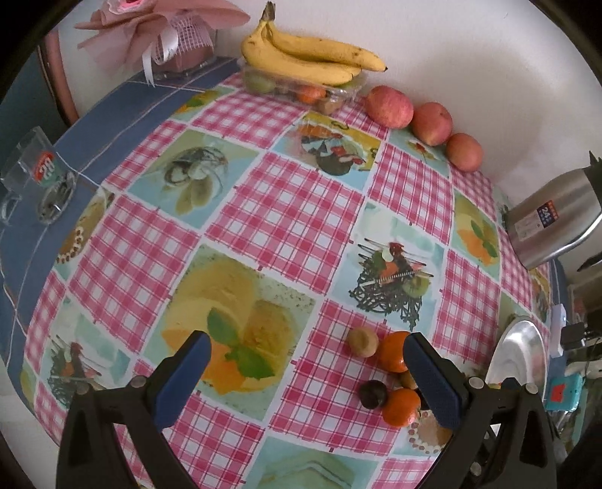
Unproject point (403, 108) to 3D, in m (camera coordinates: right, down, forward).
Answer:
(0.149, -0.238, 0.267)

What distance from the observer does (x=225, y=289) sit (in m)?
0.185

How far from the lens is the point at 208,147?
22.9 centimetres

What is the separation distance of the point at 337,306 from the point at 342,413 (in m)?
0.098

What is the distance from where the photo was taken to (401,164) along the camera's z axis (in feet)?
0.913

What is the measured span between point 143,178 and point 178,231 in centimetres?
9.3

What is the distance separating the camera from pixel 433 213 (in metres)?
0.260

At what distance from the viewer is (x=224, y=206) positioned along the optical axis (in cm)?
20.9

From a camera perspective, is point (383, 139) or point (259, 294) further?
point (383, 139)

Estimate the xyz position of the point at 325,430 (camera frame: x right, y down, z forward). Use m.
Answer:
(0.017, 0.141, 0.160)

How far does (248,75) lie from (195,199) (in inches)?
8.81

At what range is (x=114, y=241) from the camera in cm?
17.4

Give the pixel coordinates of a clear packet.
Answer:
(41, 176)

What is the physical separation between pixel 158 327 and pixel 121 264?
74mm

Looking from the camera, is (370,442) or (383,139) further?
(383,139)

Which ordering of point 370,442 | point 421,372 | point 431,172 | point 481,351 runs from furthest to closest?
point 431,172
point 481,351
point 370,442
point 421,372

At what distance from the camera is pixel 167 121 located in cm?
23.5

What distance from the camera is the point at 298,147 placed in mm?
250
